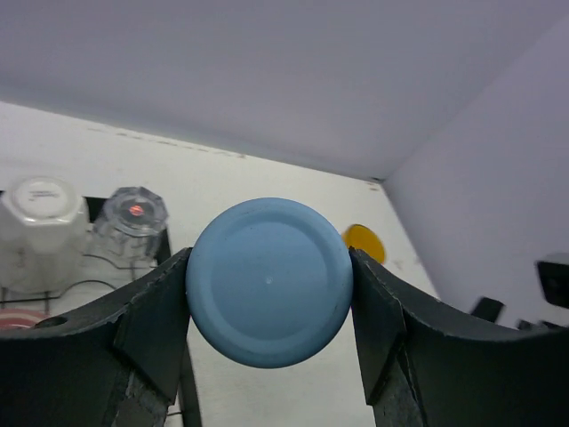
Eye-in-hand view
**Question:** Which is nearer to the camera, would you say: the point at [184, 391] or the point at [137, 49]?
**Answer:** The point at [184, 391]

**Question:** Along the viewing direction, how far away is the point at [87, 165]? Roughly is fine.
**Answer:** 512 mm

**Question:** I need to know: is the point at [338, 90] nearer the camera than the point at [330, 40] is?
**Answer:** No

